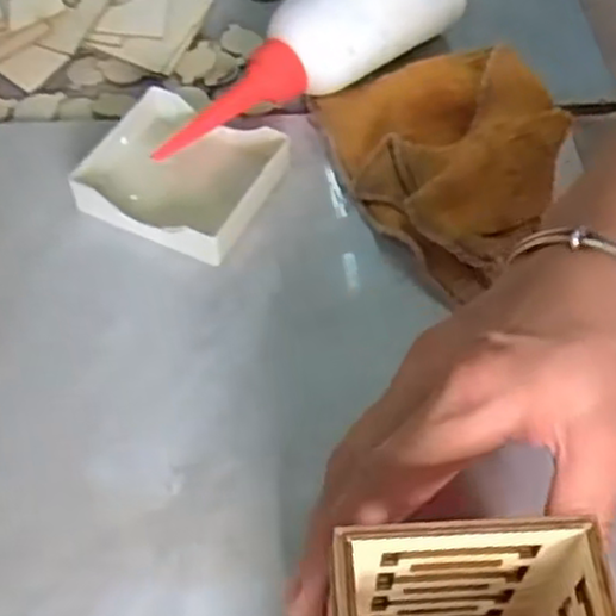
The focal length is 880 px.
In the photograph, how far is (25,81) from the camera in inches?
17.89

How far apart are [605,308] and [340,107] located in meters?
0.204

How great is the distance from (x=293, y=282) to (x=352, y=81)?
0.395 ft

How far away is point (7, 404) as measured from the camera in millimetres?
341

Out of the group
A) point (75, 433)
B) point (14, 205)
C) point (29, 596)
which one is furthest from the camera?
point (14, 205)

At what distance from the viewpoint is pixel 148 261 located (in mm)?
390

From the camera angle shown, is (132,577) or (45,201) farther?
(45,201)

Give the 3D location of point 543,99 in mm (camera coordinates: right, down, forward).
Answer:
(104, -92, 384)

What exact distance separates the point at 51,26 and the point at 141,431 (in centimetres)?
22.9

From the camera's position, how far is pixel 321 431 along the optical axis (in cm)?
33.2

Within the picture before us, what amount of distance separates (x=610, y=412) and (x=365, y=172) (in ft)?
0.583

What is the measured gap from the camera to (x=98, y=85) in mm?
459

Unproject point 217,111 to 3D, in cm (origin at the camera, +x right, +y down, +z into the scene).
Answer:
(-4.2, -9.2, 40.8)

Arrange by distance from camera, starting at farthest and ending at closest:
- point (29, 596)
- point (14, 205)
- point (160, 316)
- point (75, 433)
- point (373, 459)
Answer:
point (14, 205) > point (160, 316) > point (75, 433) > point (29, 596) > point (373, 459)

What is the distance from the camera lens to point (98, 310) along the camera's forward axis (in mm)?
368

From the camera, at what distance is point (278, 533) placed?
0.308 meters

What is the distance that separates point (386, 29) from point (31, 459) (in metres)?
0.256

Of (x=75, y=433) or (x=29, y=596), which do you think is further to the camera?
(x=75, y=433)

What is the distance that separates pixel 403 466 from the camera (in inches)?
9.90

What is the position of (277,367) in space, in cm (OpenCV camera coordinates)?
(-1.2, 2.3, 35.3)

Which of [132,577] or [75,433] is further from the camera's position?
[75,433]

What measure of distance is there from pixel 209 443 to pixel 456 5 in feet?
0.836

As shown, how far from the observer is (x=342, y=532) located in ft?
0.740
